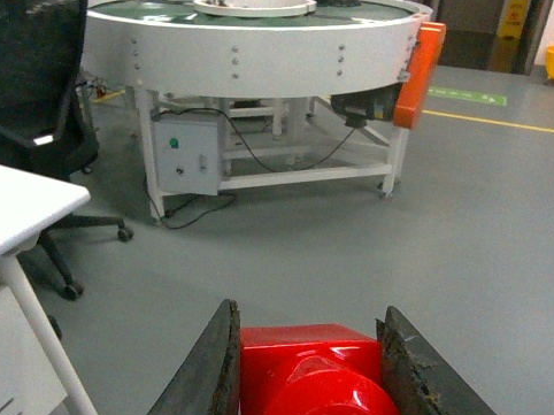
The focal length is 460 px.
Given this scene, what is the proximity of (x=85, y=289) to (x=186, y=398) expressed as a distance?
174.2cm

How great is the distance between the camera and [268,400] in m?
0.077

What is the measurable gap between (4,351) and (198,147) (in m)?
1.206

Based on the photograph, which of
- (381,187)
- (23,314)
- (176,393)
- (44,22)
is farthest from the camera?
(381,187)

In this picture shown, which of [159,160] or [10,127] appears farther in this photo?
[159,160]

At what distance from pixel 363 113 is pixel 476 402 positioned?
2.066 metres

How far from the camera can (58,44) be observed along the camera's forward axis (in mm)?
1371

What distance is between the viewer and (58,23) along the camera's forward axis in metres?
1.339

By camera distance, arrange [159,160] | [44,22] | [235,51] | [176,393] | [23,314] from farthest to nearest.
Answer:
[159,160], [235,51], [44,22], [23,314], [176,393]

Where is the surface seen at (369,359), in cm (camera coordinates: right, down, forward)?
(1.8, 3.0, 9.2)

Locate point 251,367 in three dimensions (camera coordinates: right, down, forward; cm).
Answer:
(-0.5, 3.1, 8.7)

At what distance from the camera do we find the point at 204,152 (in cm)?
185.1

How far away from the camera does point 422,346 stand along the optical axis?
8.2cm

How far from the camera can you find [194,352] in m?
0.078

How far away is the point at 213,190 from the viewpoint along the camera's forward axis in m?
1.938

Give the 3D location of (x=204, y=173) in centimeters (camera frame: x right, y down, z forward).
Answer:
(-30.2, -14.0, 189.7)

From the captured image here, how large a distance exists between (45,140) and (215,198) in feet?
3.207

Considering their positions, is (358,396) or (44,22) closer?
(358,396)

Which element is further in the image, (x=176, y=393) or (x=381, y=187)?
(x=381, y=187)

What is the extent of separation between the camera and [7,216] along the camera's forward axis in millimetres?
625

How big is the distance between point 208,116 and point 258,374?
1.822m

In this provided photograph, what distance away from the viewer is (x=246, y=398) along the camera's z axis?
8.5 centimetres

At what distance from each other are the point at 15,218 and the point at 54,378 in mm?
373
